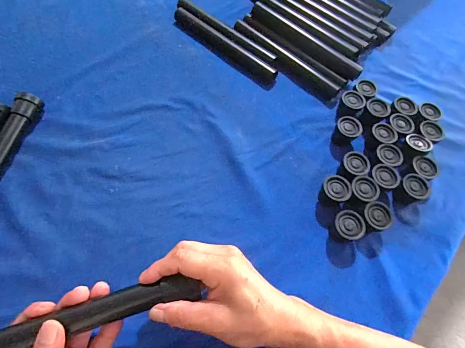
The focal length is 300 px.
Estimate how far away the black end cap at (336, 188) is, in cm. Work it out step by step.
Edges: (322, 188), (351, 188)
Physical size ≈ 3.9 cm
Size in pixels = 351 − 322 = 29 px
Distance from the camera = focal length × physical size ÷ size in pixels = 300 × 3.9 ÷ 29 = 40.3 cm
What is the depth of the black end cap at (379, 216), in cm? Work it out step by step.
Edges: (377, 201), (377, 231)
Physical size ≈ 3.8 cm
Size in pixels = 231 − 201 = 30 px
Distance from the camera = focal length × physical size ÷ size in pixels = 300 × 3.8 ÷ 30 = 38.0 cm
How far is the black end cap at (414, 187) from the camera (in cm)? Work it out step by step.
Edges: (392, 191), (430, 191)
Physical size ≈ 5.1 cm
Size in pixels = 430 − 392 = 38 px
Distance from the camera = focal length × physical size ÷ size in pixels = 300 × 5.1 ÷ 38 = 40.3 cm
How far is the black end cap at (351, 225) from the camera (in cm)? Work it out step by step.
Edges: (333, 225), (365, 225)
Physical size ≈ 4.0 cm
Size in pixels = 365 − 333 = 32 px
Distance from the camera = focal length × physical size ÷ size in pixels = 300 × 4.0 ÷ 32 = 37.5 cm
